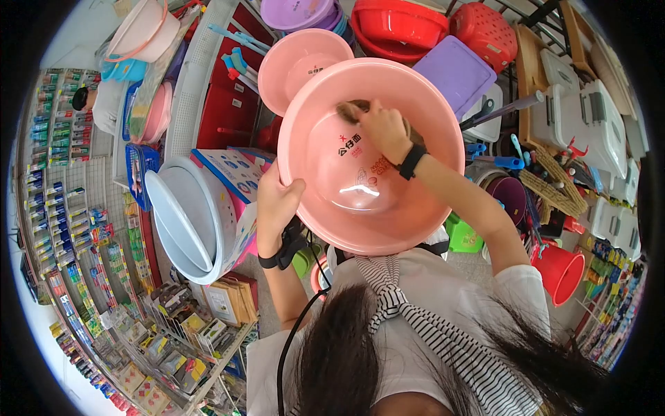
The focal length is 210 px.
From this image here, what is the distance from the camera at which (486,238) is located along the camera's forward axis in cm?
25.7

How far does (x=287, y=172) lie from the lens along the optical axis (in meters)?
0.309

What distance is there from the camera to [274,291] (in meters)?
0.332

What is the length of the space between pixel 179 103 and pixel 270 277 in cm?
82.6

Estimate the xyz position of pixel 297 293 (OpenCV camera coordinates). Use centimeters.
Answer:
(-6.1, 16.6, 37.1)

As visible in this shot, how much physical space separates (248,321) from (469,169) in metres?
1.811

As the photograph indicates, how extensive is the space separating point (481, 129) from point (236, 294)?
1841 mm

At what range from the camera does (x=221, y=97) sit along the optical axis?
2.910 feet

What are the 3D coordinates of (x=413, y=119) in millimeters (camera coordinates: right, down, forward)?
(170, -176, 385)

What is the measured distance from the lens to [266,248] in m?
0.293

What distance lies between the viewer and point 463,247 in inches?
44.74

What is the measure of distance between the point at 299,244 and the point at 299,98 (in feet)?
0.745

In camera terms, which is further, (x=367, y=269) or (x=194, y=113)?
(x=194, y=113)

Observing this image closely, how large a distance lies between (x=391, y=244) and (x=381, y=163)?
0.192 m

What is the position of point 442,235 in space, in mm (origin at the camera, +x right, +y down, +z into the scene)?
(247, 67, 418)

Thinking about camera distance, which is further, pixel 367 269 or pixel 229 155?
pixel 229 155

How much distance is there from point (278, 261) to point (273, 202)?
9.1 cm

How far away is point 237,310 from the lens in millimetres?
1369

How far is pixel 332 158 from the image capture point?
0.444 m

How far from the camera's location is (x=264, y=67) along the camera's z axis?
616 millimetres
